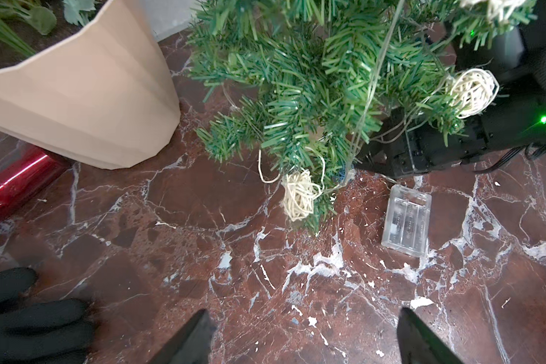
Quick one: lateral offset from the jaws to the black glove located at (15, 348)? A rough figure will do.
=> 29 centimeters to the left
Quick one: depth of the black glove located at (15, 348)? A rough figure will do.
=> 25 centimeters
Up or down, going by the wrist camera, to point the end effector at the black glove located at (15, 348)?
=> down
